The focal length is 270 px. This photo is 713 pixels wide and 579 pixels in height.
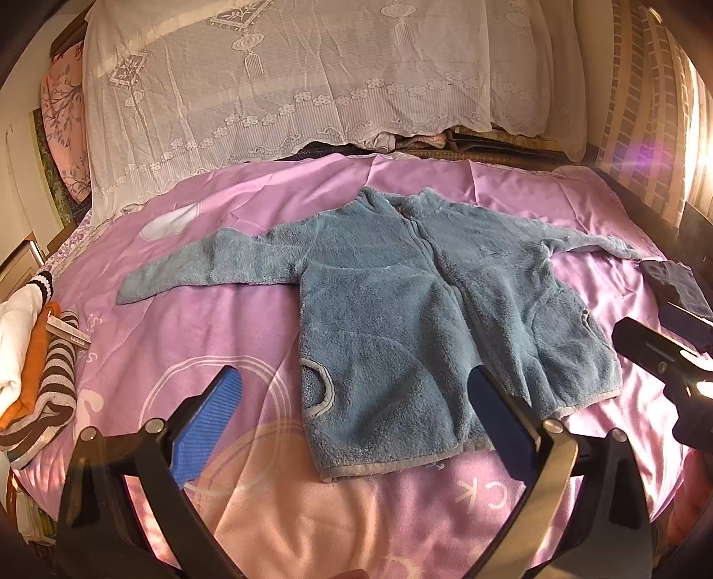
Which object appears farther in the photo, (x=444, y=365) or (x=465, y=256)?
(x=465, y=256)

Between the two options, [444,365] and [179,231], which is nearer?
[444,365]

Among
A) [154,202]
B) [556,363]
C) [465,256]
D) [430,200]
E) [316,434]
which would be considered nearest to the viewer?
[316,434]

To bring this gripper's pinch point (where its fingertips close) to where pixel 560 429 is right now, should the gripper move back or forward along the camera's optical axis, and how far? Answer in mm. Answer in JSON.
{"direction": "back", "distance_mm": 71}

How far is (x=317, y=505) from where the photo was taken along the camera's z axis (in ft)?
0.478

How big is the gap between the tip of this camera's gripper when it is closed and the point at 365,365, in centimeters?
9.9

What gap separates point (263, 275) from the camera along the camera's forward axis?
1.069ft

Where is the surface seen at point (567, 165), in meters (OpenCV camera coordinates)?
(0.696, -0.416, 0.619)

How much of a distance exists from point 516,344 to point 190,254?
16.96 inches

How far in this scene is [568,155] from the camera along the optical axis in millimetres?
653

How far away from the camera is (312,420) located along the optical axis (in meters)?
0.181

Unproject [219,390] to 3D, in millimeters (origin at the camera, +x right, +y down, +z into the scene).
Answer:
(-50, 36, 88)

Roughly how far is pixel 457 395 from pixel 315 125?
0.822m

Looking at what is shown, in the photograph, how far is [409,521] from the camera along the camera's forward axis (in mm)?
132

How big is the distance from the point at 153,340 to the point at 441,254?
365 mm

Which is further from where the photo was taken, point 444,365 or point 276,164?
point 276,164

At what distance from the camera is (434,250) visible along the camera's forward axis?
0.347 meters

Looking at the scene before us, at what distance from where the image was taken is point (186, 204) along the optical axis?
1.844ft

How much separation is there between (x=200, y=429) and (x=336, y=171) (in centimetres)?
65.0

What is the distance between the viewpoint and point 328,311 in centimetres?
27.8

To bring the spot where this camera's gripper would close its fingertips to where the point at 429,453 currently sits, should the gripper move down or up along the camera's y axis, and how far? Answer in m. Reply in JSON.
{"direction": "down", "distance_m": 0.071}

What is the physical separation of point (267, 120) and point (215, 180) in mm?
251

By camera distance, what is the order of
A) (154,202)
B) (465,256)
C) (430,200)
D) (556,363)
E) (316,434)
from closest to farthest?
(316,434) → (556,363) → (465,256) → (430,200) → (154,202)

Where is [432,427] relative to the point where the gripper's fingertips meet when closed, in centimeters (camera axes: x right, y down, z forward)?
(5.4, 5.8, 3.8)

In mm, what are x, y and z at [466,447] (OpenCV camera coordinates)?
(78, 107, 157)

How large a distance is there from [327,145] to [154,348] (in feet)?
2.475

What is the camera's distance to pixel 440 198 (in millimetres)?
469
